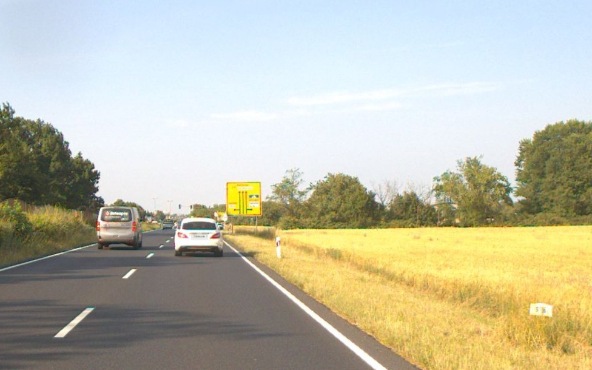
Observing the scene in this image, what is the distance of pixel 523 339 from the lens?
12694 mm

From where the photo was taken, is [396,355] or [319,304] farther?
[319,304]

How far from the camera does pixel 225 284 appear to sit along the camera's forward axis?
74.0 ft

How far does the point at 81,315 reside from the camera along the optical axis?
579 inches

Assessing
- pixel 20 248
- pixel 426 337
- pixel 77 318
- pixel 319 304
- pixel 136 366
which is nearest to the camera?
pixel 136 366

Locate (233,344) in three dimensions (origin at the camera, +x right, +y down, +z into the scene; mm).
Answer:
(-754, 1830, 11737)

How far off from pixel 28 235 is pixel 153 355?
1146 inches

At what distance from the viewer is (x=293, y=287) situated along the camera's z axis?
70.7 feet

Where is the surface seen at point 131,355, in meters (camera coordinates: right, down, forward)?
(-1.81, 1.79, 10.67)

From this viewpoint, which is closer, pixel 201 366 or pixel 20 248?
pixel 201 366

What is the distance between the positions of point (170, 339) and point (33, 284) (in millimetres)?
10032

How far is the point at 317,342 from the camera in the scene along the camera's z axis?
481 inches

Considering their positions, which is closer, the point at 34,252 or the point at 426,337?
the point at 426,337

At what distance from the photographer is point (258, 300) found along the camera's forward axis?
18172mm

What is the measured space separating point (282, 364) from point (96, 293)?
948cm

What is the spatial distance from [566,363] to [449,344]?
55.4 inches

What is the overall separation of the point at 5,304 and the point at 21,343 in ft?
18.0

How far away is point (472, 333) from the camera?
1376 cm

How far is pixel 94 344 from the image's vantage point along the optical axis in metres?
11.5

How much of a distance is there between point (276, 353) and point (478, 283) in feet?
51.8

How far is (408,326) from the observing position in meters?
13.2

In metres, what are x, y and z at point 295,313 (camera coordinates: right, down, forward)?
(-0.01, 2.01, 16.10)

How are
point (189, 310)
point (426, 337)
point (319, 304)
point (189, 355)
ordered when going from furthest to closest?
point (319, 304) > point (189, 310) > point (426, 337) > point (189, 355)
